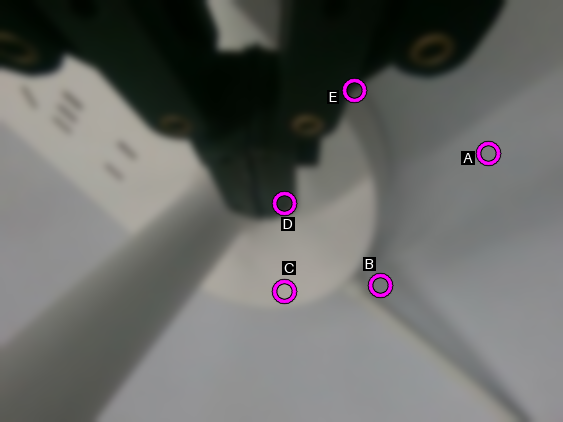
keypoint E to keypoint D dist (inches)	2.0
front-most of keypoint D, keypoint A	keypoint D
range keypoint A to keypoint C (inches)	3.4
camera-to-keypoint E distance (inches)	4.8
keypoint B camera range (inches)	6.5
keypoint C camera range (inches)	5.7
